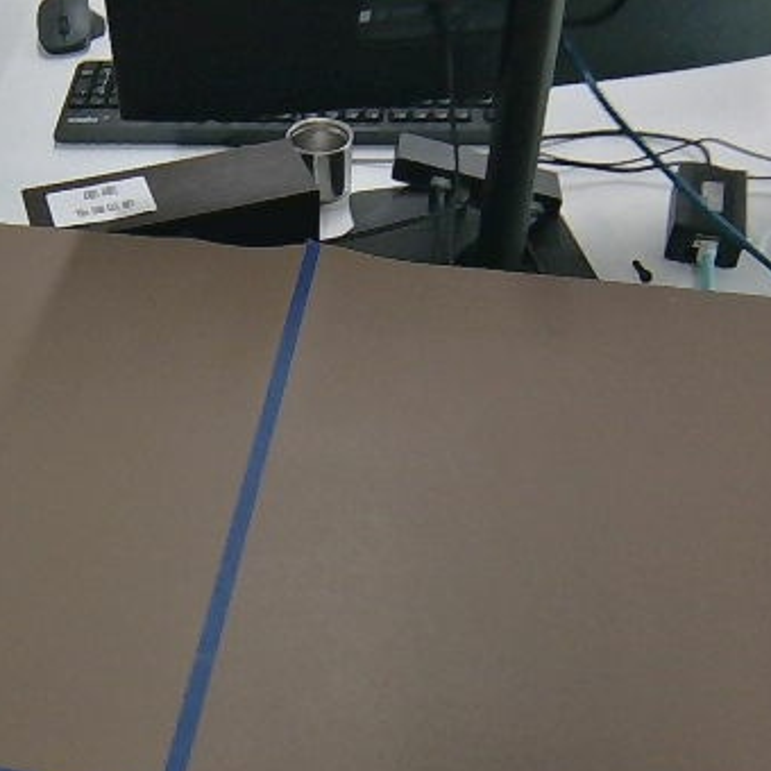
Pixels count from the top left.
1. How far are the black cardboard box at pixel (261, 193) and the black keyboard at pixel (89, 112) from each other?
~288 mm
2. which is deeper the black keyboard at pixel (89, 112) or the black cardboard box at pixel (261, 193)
The black keyboard
